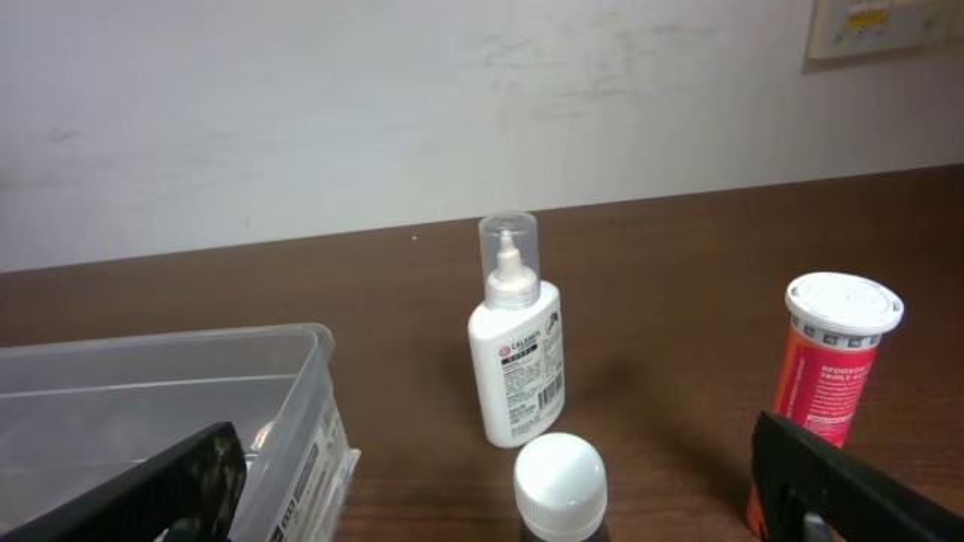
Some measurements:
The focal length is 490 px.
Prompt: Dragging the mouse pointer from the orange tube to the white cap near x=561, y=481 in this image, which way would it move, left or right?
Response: left

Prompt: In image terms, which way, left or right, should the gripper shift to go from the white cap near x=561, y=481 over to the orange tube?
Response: right

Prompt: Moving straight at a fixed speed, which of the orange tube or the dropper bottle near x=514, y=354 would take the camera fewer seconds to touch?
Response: the orange tube

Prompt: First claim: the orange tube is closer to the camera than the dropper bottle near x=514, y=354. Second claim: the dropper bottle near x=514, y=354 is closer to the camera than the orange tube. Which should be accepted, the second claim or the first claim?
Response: the first claim

